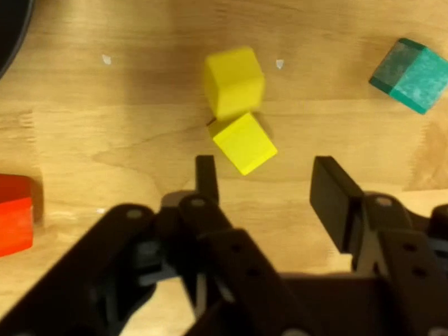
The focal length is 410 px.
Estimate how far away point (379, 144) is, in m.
0.299
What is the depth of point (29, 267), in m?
0.302
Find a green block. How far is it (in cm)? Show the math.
Position in the image: (419, 78)
Opposite edges: (386, 57), (441, 94)
Apparent span = √((441 - 386)² + (94 - 57)²) = 66 px
Physical span ≈ 4.0 cm
Distance from the camera = focal length × physical span / apparent span = 410 × 4.0 / 66 = 24.8 cm
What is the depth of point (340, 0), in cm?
24.6
